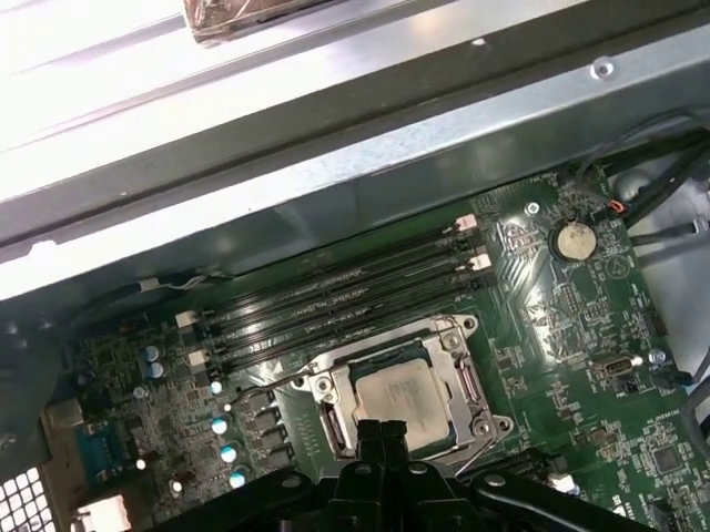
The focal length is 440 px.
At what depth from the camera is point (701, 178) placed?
9.72 inches

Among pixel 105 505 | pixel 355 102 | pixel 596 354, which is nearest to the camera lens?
pixel 355 102

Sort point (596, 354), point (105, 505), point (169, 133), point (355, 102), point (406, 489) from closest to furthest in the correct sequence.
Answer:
point (355, 102)
point (406, 489)
point (105, 505)
point (596, 354)
point (169, 133)

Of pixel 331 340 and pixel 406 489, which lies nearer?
pixel 406 489

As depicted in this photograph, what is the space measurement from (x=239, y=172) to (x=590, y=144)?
18.5 cm

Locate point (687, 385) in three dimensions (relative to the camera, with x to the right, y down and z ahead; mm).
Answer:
(159, 54, 207)

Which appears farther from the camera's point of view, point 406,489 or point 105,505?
point 105,505

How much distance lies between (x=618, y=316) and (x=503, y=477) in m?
0.163

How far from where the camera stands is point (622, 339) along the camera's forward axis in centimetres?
23.0

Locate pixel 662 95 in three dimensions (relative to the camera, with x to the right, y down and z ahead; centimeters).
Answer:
(11.4, -6.5, 16.0)

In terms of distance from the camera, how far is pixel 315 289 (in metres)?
0.232

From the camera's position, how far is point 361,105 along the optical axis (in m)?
0.084

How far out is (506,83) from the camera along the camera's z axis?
0.281 ft

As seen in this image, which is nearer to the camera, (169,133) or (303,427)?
(303,427)

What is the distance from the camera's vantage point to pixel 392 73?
3.31 inches

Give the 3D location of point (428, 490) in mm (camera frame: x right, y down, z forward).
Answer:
(18, 52, 103)

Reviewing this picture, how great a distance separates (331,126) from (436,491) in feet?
0.278

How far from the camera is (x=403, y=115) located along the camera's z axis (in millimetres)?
86

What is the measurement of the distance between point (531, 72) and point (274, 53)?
21.7 centimetres

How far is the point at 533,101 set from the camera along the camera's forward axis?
8.6cm

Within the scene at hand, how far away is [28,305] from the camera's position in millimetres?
151

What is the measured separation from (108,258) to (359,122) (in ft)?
0.184

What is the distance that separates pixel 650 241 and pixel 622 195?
3.0 cm
